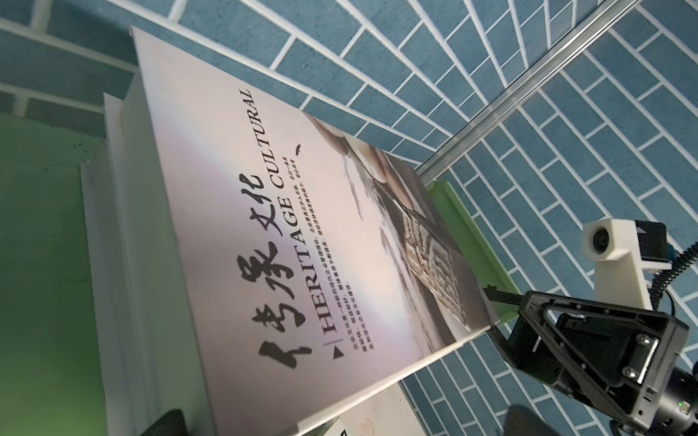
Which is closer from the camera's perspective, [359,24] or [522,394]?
[359,24]

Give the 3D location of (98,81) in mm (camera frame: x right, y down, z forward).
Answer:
(-179, -91, 234)

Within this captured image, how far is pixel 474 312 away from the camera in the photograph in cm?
25.7

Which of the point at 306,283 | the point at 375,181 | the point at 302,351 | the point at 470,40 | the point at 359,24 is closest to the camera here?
the point at 302,351

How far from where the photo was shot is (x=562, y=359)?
0.205 m

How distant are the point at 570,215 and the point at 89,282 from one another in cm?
69.5

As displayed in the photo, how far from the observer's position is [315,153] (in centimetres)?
21.2

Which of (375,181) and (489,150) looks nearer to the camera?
(375,181)

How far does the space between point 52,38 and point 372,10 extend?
24.6cm

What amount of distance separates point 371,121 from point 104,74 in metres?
0.318

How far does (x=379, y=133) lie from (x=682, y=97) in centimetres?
47.7

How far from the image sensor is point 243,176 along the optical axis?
0.150 meters

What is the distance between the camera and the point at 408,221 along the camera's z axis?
25.5cm

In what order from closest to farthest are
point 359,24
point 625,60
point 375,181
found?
point 375,181 → point 359,24 → point 625,60

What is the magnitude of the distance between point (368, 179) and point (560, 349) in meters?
0.163

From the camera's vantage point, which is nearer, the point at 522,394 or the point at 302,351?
the point at 302,351

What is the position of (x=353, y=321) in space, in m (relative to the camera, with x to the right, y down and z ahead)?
(0.002, 0.045, 0.148)

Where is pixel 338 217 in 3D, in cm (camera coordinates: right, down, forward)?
(-0.7, 0.1, 19.1)

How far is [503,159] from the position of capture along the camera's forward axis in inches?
26.20

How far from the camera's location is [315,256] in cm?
15.5

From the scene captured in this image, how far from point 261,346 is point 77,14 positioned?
0.733ft

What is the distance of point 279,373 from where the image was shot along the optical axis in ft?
0.340

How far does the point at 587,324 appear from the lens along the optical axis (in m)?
0.211
